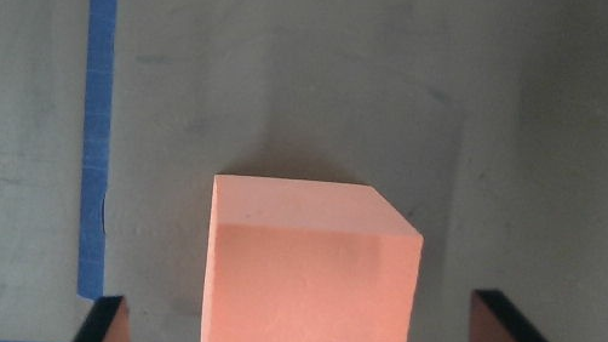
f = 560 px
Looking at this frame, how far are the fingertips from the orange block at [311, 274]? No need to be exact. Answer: about 1 cm
